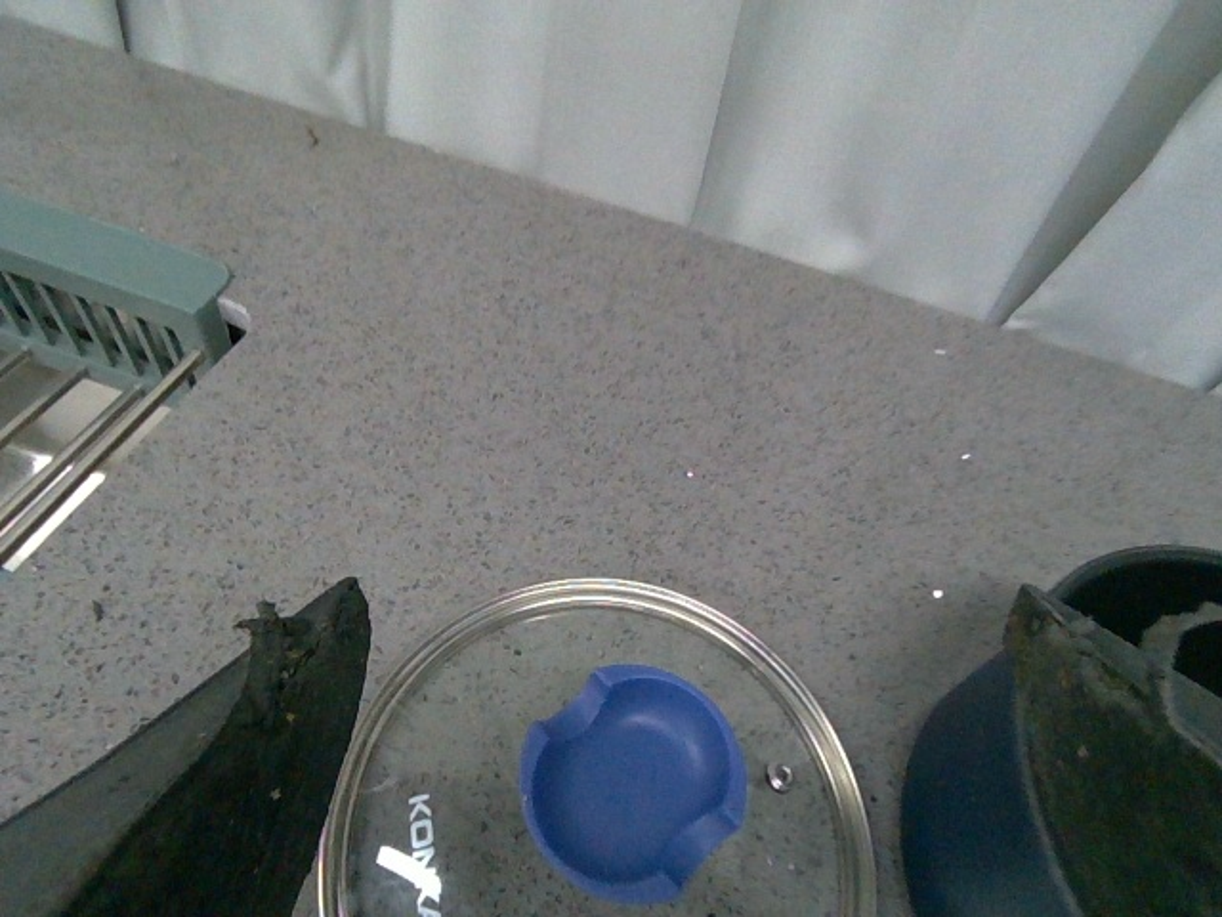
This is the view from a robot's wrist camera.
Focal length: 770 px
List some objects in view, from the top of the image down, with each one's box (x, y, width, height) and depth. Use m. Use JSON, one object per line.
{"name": "white curtain", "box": [0, 0, 1222, 388], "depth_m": 0.372}
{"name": "green dish rack", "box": [0, 189, 231, 375], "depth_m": 0.375}
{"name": "glass pot lid", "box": [319, 579, 557, 338], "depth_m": 0.208}

